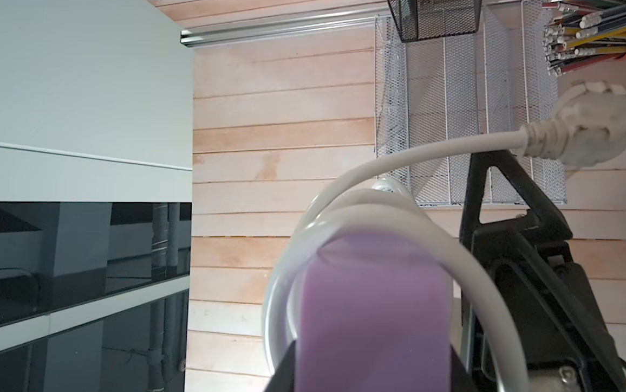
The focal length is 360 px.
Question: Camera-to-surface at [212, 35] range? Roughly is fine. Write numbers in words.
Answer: eight hundred seventy-six millimetres

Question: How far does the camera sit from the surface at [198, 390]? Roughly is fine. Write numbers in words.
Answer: nine hundred twenty-eight millimetres

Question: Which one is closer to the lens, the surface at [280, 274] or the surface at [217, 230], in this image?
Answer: the surface at [280, 274]

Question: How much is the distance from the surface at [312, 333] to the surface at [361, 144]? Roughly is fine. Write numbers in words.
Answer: six hundred ninety-five millimetres

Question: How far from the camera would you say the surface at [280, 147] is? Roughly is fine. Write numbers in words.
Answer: eight hundred thirty-eight millimetres

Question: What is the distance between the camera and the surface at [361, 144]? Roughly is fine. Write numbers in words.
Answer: seven hundred fifty-nine millimetres

